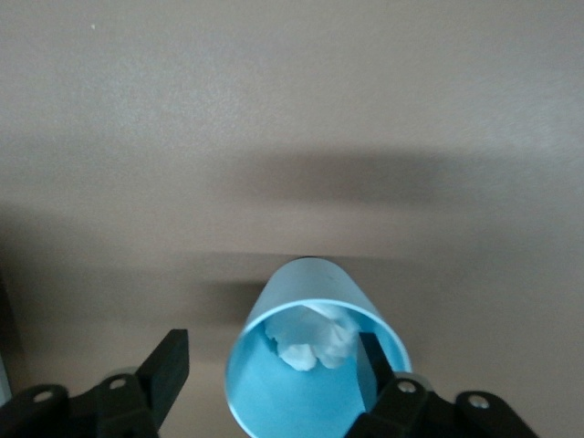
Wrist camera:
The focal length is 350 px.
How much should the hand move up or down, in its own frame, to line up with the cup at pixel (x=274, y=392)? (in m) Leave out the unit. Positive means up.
-0.028

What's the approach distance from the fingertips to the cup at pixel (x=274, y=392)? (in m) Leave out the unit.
0.016

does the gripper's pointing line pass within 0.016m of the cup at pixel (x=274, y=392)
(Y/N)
N

